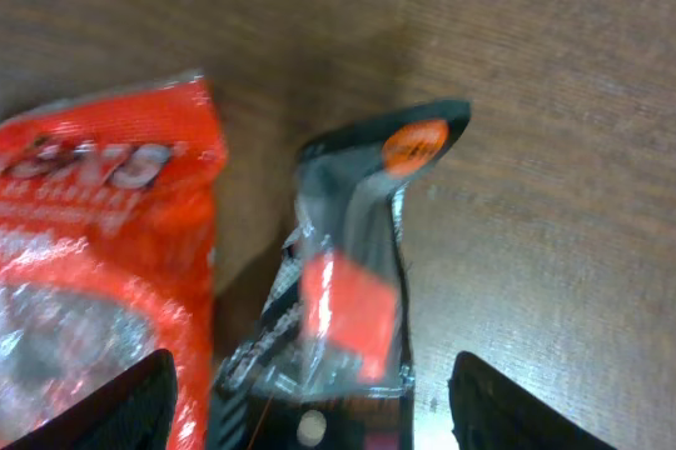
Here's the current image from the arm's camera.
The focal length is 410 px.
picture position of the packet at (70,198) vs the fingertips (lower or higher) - Higher
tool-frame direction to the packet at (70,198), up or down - Up
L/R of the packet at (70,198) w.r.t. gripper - Left
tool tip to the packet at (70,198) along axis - 4.0 centimetres
